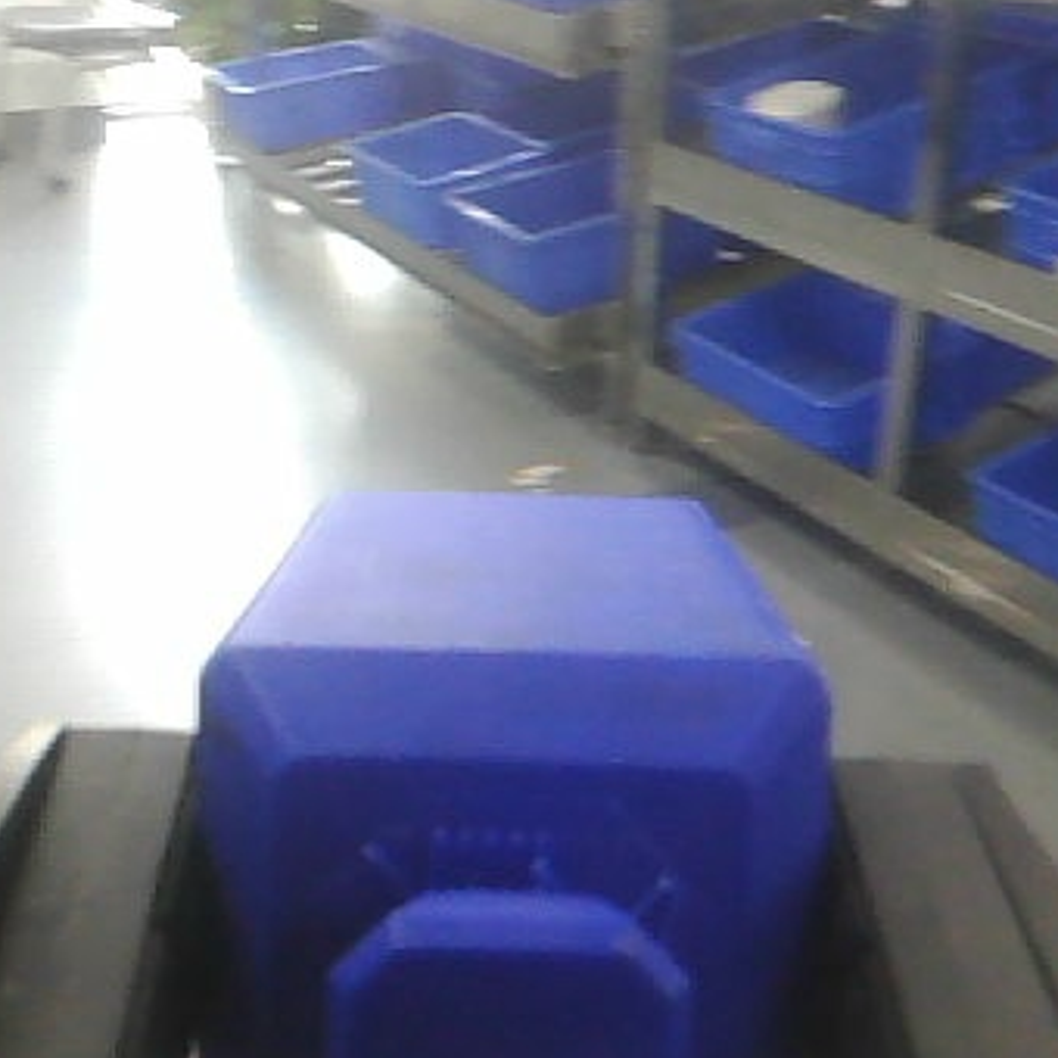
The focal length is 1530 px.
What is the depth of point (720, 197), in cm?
238.3
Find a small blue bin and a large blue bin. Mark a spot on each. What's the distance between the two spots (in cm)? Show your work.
Small blue bin: pixel (465, 141), depth: about 333.4 cm
Large blue bin: pixel (514, 760), depth: about 8.9 cm
Gap across the image: about 83.6 cm
Depth gap = 333.4 - 8.9 = 324.5 cm
Total distance = sqrt(gap across the image^2 + depth gap^2) = sqrt(83.6^2 + 324.5^2) = 335.1 cm
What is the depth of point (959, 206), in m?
2.069
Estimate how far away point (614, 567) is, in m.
0.114
